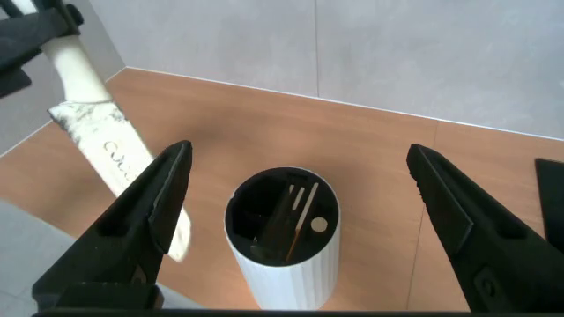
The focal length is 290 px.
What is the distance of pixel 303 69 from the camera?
2.616 ft

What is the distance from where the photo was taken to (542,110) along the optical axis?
0.61 m

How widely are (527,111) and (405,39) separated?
31.4 centimetres

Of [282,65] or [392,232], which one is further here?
[282,65]

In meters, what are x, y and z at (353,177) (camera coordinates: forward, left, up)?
(0.655, -0.168, -0.044)

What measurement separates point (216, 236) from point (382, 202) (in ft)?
1.16

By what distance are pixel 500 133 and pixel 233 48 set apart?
74.3cm

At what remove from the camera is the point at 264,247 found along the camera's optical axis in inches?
13.45

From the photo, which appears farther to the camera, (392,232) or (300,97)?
(300,97)

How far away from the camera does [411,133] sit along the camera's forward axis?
2.396 feet

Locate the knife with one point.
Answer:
(106, 150)

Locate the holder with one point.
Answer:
(282,238)

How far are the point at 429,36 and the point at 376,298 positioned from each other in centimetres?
53.3

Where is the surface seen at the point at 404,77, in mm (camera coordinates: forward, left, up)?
(691, -300, 197)

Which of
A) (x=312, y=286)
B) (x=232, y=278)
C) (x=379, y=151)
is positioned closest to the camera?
(x=312, y=286)

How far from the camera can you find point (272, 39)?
30.39 inches

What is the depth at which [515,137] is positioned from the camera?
0.67 meters

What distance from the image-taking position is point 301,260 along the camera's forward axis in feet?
1.07

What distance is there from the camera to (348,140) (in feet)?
2.44
